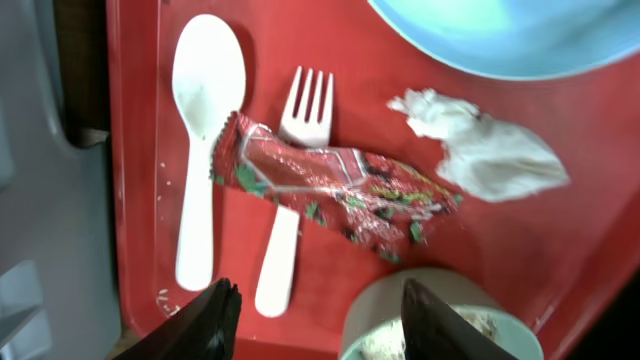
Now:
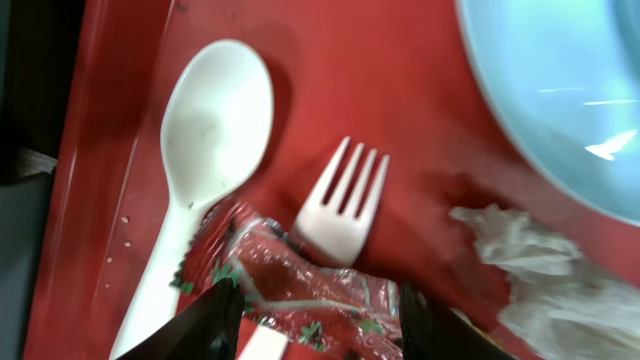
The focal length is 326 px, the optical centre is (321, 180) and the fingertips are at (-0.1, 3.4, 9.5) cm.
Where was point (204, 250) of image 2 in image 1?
[224, 155]
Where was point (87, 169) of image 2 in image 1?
[130, 129]
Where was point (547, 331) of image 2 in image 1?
[468, 172]
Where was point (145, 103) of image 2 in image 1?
[157, 74]
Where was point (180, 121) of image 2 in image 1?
[183, 80]
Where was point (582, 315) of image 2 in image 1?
[486, 154]
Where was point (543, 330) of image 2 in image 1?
[466, 172]
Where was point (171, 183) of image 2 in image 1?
[187, 124]
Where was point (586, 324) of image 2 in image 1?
[490, 160]
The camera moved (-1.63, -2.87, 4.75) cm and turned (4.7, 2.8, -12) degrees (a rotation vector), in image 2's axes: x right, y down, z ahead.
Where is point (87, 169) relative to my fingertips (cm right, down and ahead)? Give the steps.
Match in image 1: (130, 129)
Lens distortion: small
Corrected for the turn = (130, 129) rotated by (-4.7, -2.8, 12) degrees = (123, 114)
Disparity in y = 114 - 169 = -55 px
Pixels from centre = 114 - 180 = -66 px
Depth = (focal length * move down - pixels from centre * move ahead) / disparity = (326 * (-2.87) - (-66) * 4.75) / (-55) = (-935.62 - (-313.5)) / (-55) = -622.12 / (-55) = 11.3 cm
Right of the camera = (x - centre x) * depth / focal length = (87 - 321) * 11.3 / 326 = -8.1 cm
Down from the camera = (y - centre y) * depth / focal length = (169 - 180) * 11.3 / 326 = -0.4 cm
From the fingertips = (right, down, depth) - fingertips = (-8.1, -0.4, 11.3) - (-0.1, 3.4, 9.5) = (-8.0, -3.8, 1.8) cm
Is that point where the fingertips would close? no
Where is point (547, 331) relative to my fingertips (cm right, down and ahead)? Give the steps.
Match in image 1: (468, 172)
Lens distortion: small
Corrected for the turn = (468, 172) rotated by (-4.7, -2.8, 12) degrees = (446, 227)
Disparity in y = 227 - 331 = -104 px
Pixels from centre = 227 - 180 = 47 px
Depth = (focal length * move down - pixels from centre * move ahead) / disparity = (326 * (-2.87) - 47 * 4.75) / (-104) = (-935.62 - 223.25) / (-104) = -1158.87 / (-104) = 11.1 cm
Right of the camera ≈ 7.8 cm
Down from the camera ≈ 5.3 cm
From the fingertips = (right, down, depth) - fingertips = (7.8, 5.3, 11.1) - (-0.1, 3.4, 9.5) = (7.9, 1.9, 1.6) cm
Is that point where the fingertips would close? no
